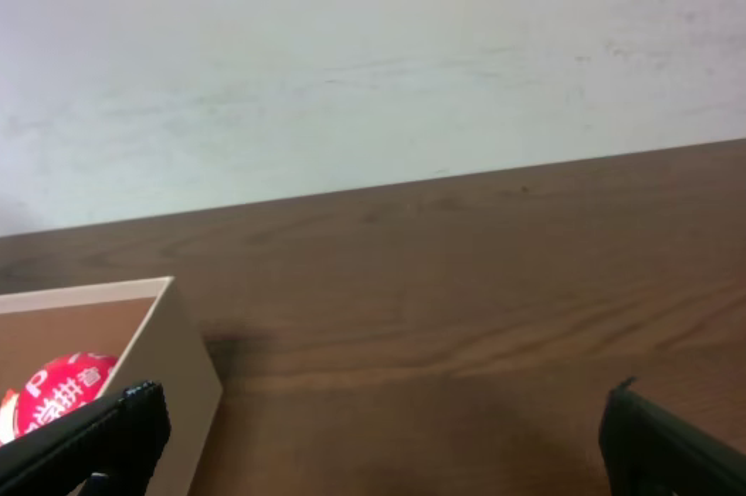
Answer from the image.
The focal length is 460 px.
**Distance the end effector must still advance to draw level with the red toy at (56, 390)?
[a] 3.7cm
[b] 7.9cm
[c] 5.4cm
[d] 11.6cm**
d

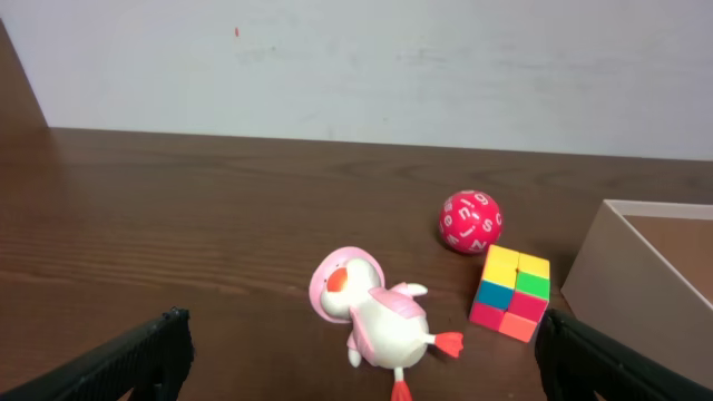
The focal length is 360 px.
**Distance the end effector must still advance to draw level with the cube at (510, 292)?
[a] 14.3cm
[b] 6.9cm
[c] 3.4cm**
a

